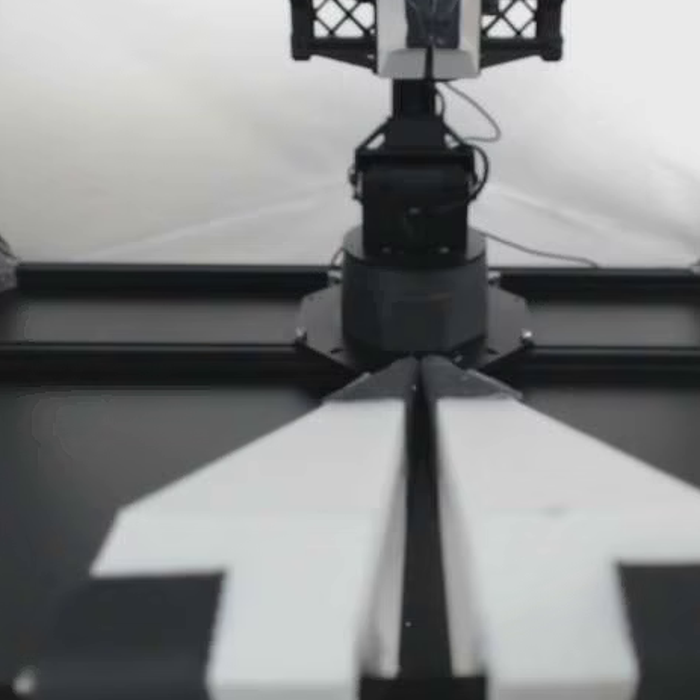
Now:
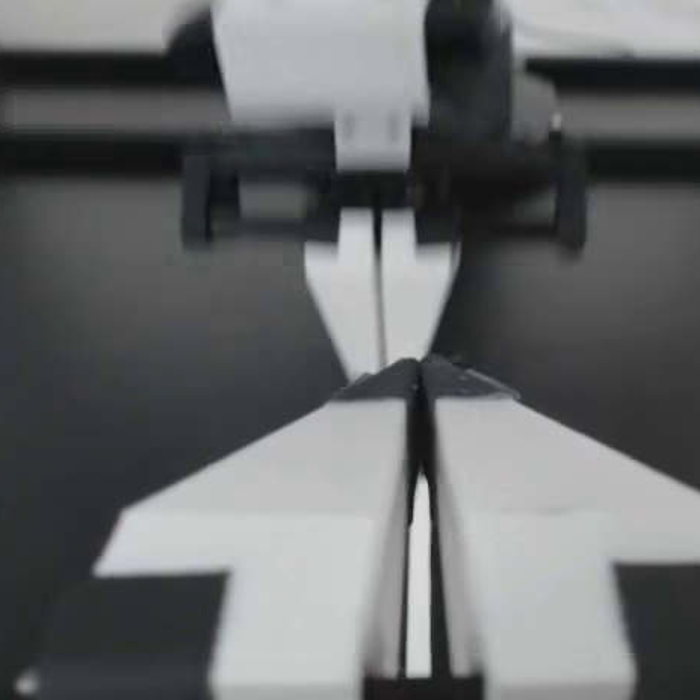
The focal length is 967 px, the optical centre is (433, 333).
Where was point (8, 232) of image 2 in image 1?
[24, 438]
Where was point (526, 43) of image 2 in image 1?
[498, 257]
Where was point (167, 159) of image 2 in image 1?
[172, 368]
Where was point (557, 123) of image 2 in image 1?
[528, 335]
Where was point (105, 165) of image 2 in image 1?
[114, 374]
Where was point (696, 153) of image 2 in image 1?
[656, 361]
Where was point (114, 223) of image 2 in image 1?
[122, 429]
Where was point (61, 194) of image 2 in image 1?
[73, 402]
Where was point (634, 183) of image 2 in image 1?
[600, 390]
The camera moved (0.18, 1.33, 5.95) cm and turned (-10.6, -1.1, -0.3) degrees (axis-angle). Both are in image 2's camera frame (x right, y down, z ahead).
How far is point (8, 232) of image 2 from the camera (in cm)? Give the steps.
Match in image 1: (24, 438)
Lens distortion: small
Without the rotation = (24, 438) rotated by (10.6, 1.1, 0.3) degrees = (47, 256)
Disparity in x = 47 - 8 = 39 px
Pixels from centre = 47 - 433 = -386 px
Depth = (focal length · move right - pixels from centre · move ahead) / disparity = (967 · 0.18 - (-386) · 5.95) / 39 = (174.06 - (-2296.7)) / 39 = 2470.76 / 39 = 63.4 cm
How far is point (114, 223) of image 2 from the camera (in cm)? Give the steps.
Match in image 1: (122, 429)
Lens distortion: small
Without the rotation = (122, 429) rotated by (10.6, 1.1, 0.3) degrees = (143, 248)
Disparity in x = 143 - 114 = 29 px
Pixels from centre = 143 - 433 = -290 px
Depth = (focal length · move right - pixels from centre · move ahead) / disparity = (967 · 0.18 - (-290) · 5.95) / 29 = (174.06 - (-1725.5)) / 29 = 1899.56 / 29 = 65.5 cm
